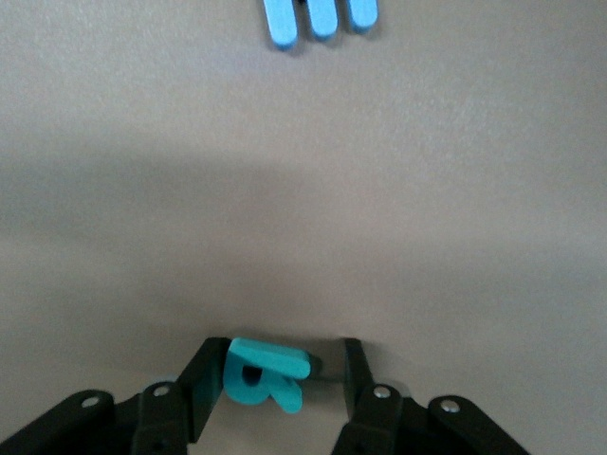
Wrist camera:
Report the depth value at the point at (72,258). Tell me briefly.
Around 5.6 inches.
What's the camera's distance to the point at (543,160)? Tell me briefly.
About 5.3 inches.
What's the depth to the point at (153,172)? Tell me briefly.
It's roughly 5.4 inches from the lens.
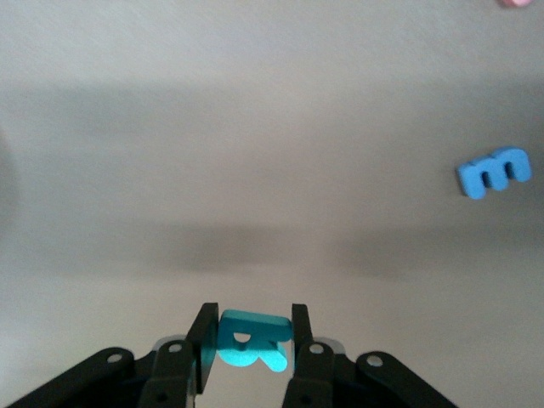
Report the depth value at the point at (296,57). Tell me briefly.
Around 7.5 inches.
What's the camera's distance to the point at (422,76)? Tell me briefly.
About 7.4 inches.
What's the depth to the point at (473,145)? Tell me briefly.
It's roughly 8.0 inches from the lens.
